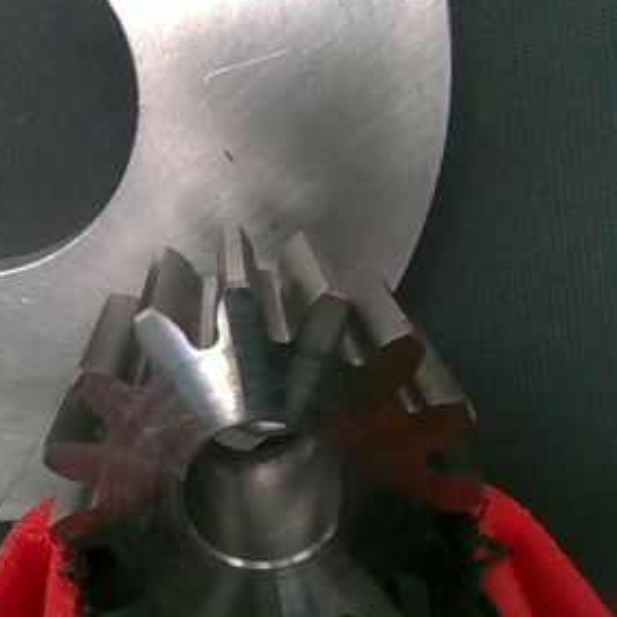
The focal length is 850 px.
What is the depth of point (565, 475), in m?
0.14
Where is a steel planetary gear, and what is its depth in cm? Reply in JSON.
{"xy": [251, 418], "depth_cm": 7.7}
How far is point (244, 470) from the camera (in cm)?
8.8
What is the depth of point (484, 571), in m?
0.08
